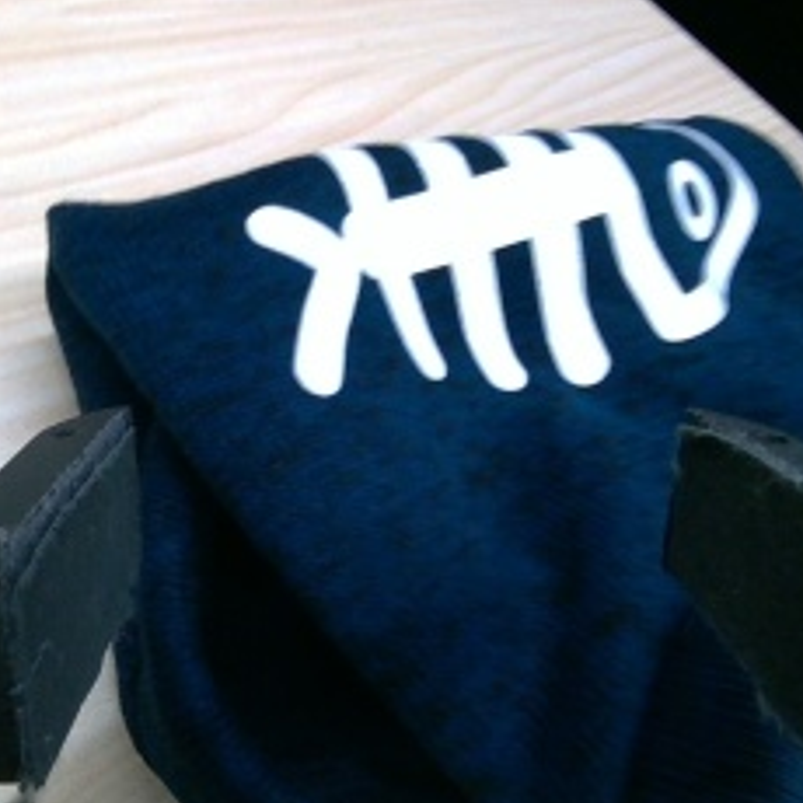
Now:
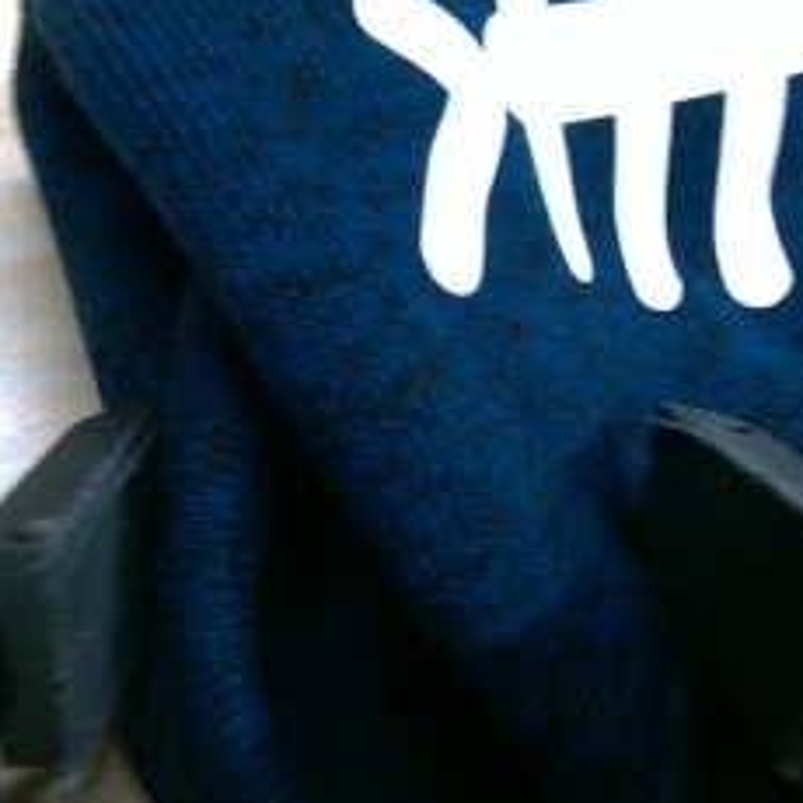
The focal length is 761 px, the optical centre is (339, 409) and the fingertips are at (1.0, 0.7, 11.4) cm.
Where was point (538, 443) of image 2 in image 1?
[397, 484]
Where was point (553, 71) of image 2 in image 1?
[396, 242]
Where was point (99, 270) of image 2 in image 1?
[98, 402]
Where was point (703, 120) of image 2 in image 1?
[519, 259]
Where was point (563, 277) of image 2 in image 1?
[415, 377]
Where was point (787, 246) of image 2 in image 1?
[606, 338]
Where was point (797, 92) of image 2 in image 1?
[588, 232]
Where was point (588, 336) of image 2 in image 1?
[442, 413]
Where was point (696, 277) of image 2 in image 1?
[537, 366]
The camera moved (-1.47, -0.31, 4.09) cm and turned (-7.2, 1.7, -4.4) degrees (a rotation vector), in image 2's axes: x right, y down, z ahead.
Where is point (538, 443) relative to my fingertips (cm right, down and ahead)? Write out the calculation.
Same point in image 1: (397, 484)
Lens distortion: small
With the camera's turn undone = (397, 484) rotated by (7.2, -1.7, 4.4) degrees = (372, 391)
Disparity in x = 372 − 538 = -166 px
Pixels from centre = 372 − 339 = 33 px
Depth = (focal length × move right − pixels from centre × move ahead) / disparity = (761 × (-1.47) − 33 × 4.09) / (-166) = (-1118.67 − 134.97) / (-166) = -1253.64 / (-166) = 7.6 cm
Right of the camera = (x − centre x) × depth / focal length = (538 − 339) × 7.6 / 761 = 2.0 cm
Down from the camera = (y − centre y) × depth / focal length = (443 − 409) × 7.6 / 761 = 0.3 cm
Offset = (right, down, depth) − fingertips = (2.0, 0.3, 7.6) − (1.0, 0.7, 11.4) = (1.0, -0.4, -3.8) cm
Between the fingers? maybe
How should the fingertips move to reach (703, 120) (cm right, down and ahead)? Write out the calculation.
Same point in image 1: (519, 259)
Lens distortion: small
With the camera's turn undone = (519, 259) rotated by (7.2, -1.7, 4.4) degrees = (516, 172)
Disparity in x = 516 − 703 = -187 px
Pixels from centre = 516 − 339 = 177 px
Depth = (focal length × move right − pixels from centre × move ahead) / disparity = (761 × (-1.47) − 177 × 4.09) / (-187) = (-1118.67 − 723.93) / (-187) = -1842.6 / (-187) = 9.9 cm
Right of the camera = (x − centre x) × depth / focal length = (703 − 339) × 9.9 / 761 = 4.7 cm
Down from the camera = (y − centre y) × depth / focal length = (120 − 409) × 9.9 / 761 = -3.8 cm
Offset = (right, down, depth) − fingertips = (4.7, -3.8, 9.9) − (1.0, 0.7, 11.4) = (3.7, -4.5, -1.5) cm
Between the fingers? no
